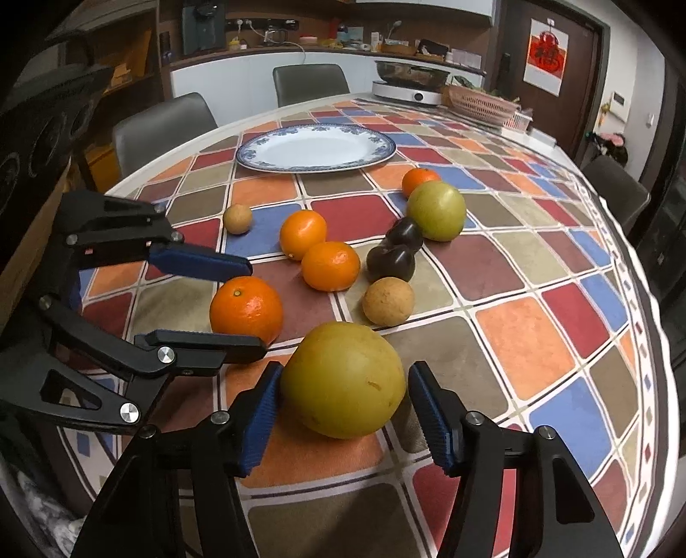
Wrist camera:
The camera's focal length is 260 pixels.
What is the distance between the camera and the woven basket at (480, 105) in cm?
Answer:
approximately 53.8 centimetres
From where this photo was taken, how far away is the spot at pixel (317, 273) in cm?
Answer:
approximately 15.0 centimetres
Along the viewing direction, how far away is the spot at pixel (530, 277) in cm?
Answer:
approximately 18.3 centimetres
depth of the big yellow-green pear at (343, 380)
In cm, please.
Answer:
approximately 8.3 centimetres
